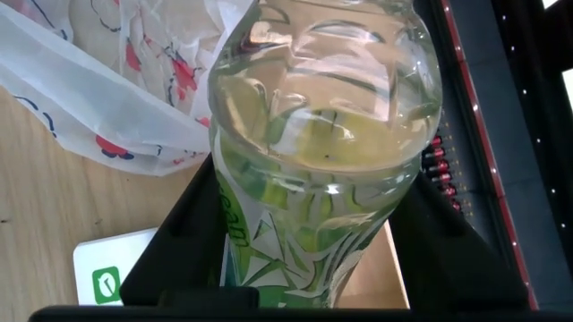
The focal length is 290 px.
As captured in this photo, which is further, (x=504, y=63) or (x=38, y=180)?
(x=504, y=63)

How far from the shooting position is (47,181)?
0.171 metres

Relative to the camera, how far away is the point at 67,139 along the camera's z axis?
0.581ft

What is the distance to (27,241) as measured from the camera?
6.08 inches

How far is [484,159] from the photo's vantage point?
66.12 inches

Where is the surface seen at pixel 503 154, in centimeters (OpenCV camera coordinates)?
(127.1, -4.1, 169.3)

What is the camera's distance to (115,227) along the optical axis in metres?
0.203

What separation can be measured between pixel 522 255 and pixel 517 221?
187 millimetres

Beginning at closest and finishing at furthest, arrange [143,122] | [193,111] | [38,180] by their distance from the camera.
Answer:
[38,180] → [143,122] → [193,111]

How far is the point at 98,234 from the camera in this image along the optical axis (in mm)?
191

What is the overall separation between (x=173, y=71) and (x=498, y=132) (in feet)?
6.403

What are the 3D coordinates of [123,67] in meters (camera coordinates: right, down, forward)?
(-0.139, -0.081, 0.251)

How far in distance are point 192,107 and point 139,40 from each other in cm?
8.2

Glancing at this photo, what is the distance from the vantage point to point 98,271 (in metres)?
0.161

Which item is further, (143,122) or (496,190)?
(496,190)

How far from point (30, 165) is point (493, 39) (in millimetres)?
2240

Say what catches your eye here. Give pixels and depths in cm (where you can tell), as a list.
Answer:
- bottle (322, 115)
- scanner (107, 277): 16.0 cm
- bag (107, 97): 18.4 cm

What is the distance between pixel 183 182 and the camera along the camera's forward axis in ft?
0.924
